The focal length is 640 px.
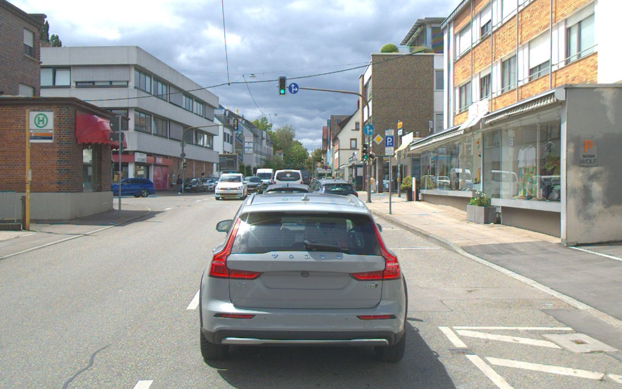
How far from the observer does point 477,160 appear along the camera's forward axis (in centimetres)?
2618

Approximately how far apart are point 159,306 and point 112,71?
51.8 m

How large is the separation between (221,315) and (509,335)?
135 inches

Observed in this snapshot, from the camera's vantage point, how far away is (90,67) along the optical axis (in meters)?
56.4

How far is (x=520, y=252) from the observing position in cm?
1371

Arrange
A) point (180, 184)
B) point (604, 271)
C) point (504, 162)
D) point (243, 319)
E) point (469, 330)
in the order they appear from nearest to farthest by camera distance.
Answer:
1. point (243, 319)
2. point (469, 330)
3. point (604, 271)
4. point (504, 162)
5. point (180, 184)

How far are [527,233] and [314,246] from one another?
11205mm

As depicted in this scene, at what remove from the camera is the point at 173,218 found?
25.1 meters

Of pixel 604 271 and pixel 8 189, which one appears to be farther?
pixel 8 189

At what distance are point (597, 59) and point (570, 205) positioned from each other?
6.33m

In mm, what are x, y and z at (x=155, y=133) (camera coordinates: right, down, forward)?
(-16404, -6092, 66761)

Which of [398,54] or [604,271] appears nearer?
[604,271]

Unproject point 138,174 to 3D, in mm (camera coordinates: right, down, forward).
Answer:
(-15971, -1812, 58710)

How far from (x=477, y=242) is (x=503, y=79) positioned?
46.7 feet

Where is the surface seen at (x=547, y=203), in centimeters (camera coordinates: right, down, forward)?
(579, 20, 1560)

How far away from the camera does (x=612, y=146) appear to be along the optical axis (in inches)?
558

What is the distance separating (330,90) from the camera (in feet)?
115

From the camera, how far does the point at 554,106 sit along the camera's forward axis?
15.0m

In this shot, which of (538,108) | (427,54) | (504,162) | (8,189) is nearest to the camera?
(538,108)

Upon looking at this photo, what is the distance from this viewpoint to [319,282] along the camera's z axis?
5008 mm

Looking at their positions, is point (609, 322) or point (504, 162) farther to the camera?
point (504, 162)

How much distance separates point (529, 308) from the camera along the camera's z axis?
8312 millimetres

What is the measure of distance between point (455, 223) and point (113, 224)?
38.2 ft
